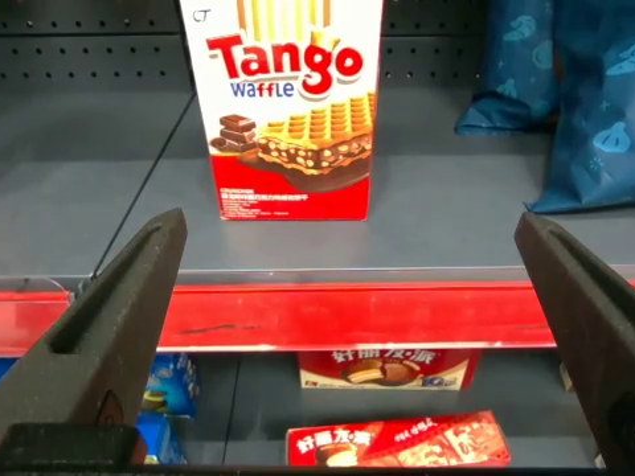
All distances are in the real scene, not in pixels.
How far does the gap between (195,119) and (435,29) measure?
27.3 cm

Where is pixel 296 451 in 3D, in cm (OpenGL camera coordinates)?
(-2.4, -24.9, -50.2)

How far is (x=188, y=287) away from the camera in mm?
260

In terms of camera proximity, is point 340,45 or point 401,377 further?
point 401,377

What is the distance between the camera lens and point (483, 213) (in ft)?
1.007

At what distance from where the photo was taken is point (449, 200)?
0.320 meters

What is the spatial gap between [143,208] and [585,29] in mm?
340

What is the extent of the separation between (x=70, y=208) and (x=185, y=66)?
232 mm

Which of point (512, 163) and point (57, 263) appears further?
point (512, 163)

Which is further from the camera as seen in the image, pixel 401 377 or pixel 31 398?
pixel 401 377

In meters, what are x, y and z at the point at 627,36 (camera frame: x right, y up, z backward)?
(0.196, 0.128, -0.267)

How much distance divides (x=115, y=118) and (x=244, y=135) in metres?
0.238

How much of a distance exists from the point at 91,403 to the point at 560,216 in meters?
0.311

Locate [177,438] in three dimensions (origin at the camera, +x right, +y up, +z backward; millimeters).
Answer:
(-196, -283, -609)

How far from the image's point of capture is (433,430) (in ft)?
1.663

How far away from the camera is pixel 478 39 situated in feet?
1.536

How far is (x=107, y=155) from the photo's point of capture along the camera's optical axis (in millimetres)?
376

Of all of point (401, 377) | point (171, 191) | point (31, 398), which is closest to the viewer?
point (31, 398)

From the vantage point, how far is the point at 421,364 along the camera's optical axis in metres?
0.625

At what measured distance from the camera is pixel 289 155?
0.918 ft

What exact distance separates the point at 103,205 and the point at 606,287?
315 millimetres

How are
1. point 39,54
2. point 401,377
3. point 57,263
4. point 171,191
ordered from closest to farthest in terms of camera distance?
point 57,263, point 171,191, point 39,54, point 401,377

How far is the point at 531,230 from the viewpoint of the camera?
0.117m
